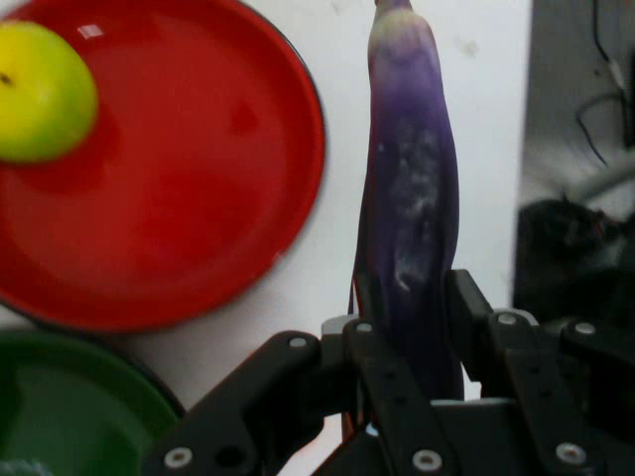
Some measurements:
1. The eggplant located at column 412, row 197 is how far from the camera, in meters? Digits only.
0.190
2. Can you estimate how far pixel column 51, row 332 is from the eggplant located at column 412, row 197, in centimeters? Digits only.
24.3
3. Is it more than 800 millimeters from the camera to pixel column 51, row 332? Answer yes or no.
No.
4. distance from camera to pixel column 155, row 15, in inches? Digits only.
15.9
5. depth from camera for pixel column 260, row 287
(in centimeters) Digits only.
38.1
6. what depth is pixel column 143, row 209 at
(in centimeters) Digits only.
38.3
